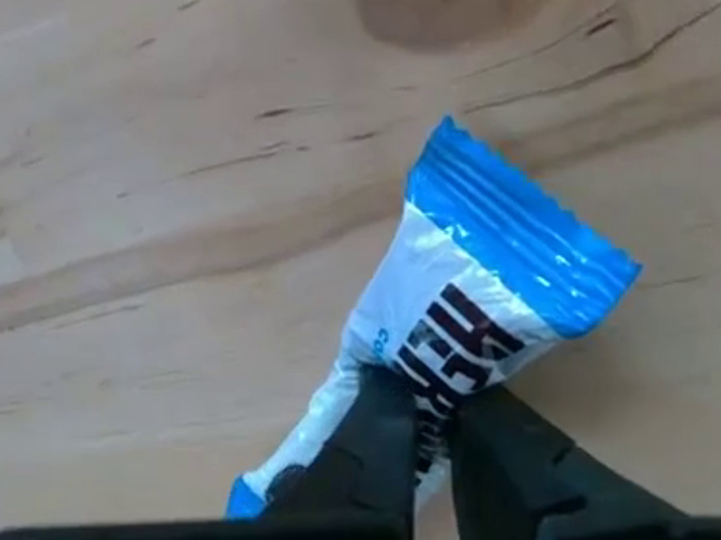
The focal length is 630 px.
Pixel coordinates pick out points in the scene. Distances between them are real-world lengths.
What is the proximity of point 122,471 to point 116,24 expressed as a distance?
3.07 inches

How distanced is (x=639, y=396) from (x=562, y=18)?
5.0cm

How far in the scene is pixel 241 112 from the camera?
89 mm

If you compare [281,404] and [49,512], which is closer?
[281,404]

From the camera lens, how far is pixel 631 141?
0.075m

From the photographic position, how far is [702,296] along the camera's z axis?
77 millimetres

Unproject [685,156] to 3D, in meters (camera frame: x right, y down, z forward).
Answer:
(0.039, -0.014, 0.073)

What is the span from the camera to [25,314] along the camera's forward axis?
0.369 feet

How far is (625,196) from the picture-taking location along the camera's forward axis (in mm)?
77

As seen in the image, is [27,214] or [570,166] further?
[27,214]

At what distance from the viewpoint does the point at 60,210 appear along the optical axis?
104 millimetres

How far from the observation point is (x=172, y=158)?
0.095 metres

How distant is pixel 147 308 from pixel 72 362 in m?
0.021

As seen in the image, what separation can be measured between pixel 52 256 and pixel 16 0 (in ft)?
0.130

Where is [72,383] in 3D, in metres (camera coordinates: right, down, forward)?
(-0.052, 0.021, 0.114)

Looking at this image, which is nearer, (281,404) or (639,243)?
(639,243)

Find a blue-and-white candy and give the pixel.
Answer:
(498, 306)

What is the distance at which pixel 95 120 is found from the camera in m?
0.097
